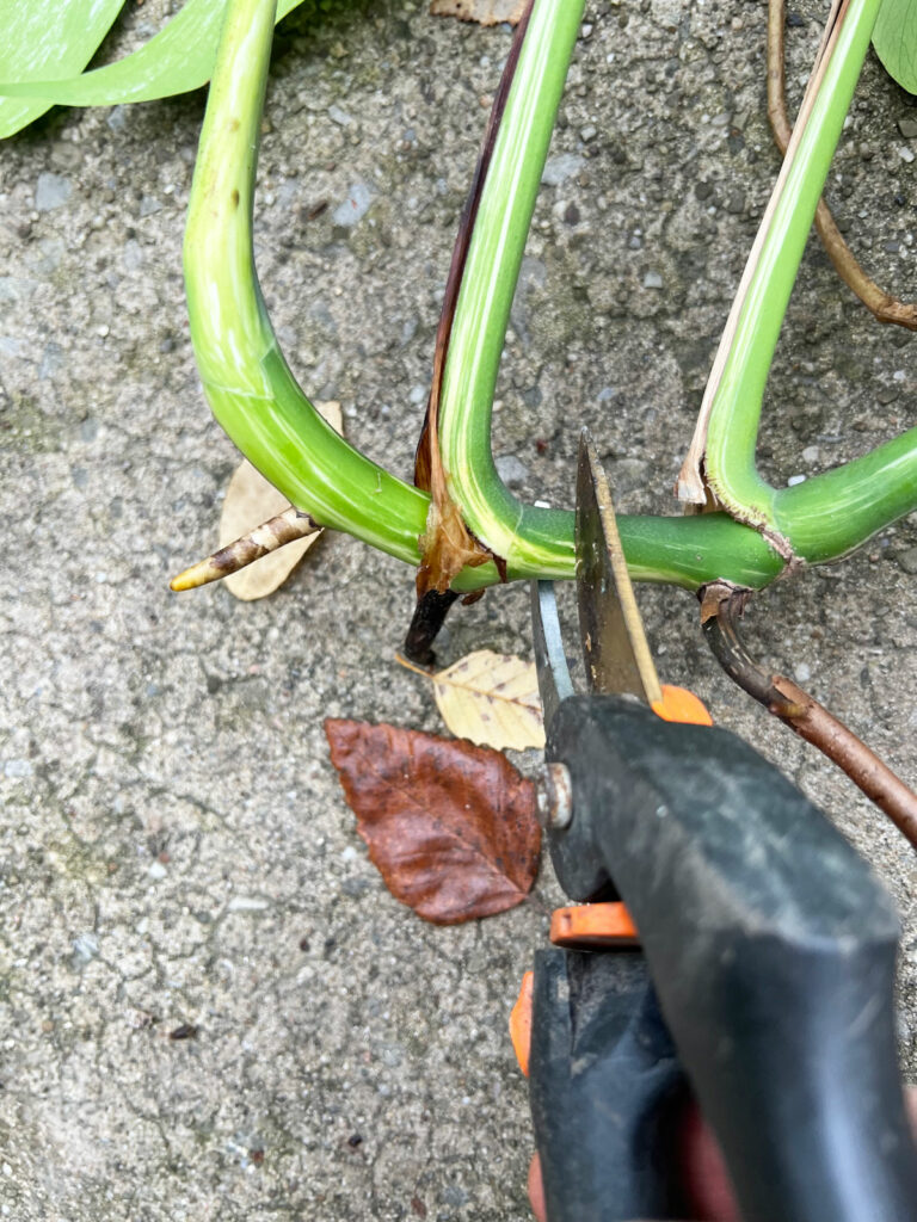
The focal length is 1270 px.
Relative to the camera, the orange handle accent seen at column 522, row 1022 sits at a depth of 24.4 centimetres.
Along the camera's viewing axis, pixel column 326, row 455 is 25.4 centimetres out.
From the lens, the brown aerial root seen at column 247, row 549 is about 25.4 centimetres away.
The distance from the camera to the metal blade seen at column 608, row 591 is 24.1 centimetres.
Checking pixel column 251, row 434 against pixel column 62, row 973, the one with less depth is pixel column 251, row 434.
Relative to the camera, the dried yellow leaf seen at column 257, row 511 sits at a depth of 33.4 centimetres.
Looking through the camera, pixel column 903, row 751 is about 32.5 centimetres away.
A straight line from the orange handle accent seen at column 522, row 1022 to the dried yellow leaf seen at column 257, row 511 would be 15.3 centimetres long.
